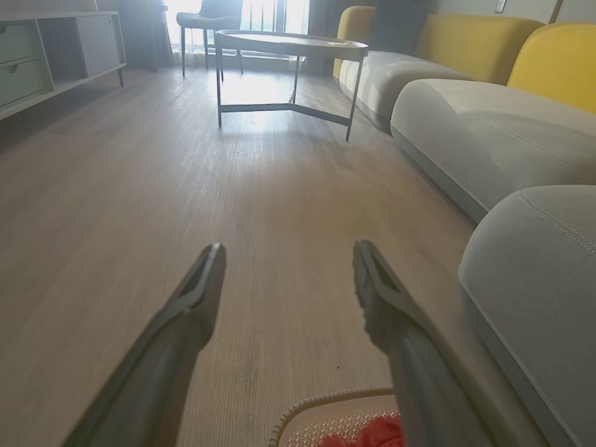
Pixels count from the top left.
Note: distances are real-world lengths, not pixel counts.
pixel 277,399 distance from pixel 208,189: 77.5 centimetres.
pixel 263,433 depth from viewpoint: 52.7 centimetres.
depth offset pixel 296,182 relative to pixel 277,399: 66.7 centimetres.
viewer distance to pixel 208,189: 114.8 centimetres.
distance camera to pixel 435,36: 219.2 centimetres.
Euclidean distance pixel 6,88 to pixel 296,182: 118.2 centimetres.
